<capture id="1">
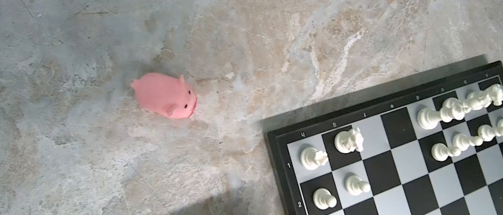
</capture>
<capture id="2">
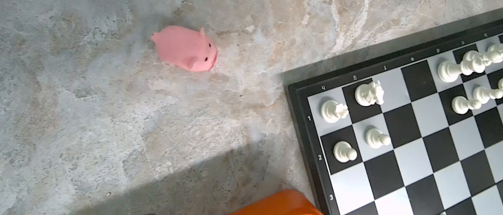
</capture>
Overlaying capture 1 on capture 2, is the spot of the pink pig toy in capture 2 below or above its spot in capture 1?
Above.
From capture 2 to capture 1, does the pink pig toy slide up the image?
No.
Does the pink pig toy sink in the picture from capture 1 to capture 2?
No.
